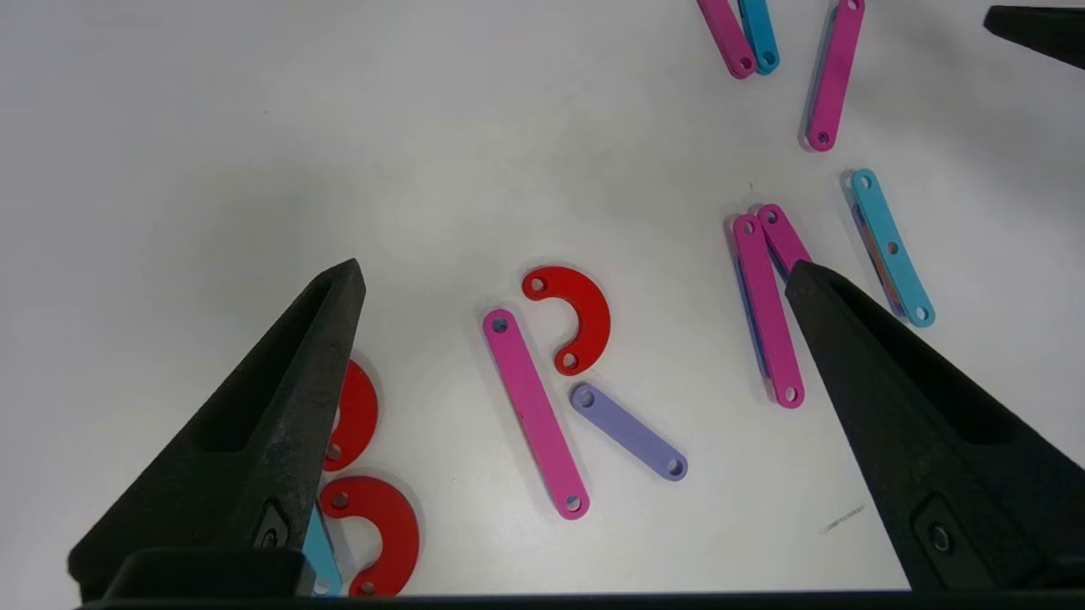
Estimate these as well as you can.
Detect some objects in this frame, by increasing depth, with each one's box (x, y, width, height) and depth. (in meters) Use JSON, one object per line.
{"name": "blue plastic strip", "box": [303, 507, 39, 90], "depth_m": 0.288}
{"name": "red curved plastic piece", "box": [319, 476, 101, 120], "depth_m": 0.302}
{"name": "red curved plastic piece", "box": [323, 360, 54, 112], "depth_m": 0.305}
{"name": "magenta plastic strip", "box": [483, 309, 106, 210], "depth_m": 0.321}
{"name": "purple plastic strip", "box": [570, 383, 117, 98], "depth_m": 0.336}
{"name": "red curved plastic piece", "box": [522, 266, 88, 110], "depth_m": 0.340}
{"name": "magenta plastic strip", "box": [732, 214, 72, 194], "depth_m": 0.359}
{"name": "magenta plastic strip", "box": [757, 204, 55, 70], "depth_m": 0.366}
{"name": "magenta plastic strip", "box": [698, 0, 59, 80], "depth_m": 0.384}
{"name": "blue plastic strip", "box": [851, 169, 84, 158], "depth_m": 0.390}
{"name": "magenta plastic strip", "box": [807, 0, 58, 152], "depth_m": 0.396}

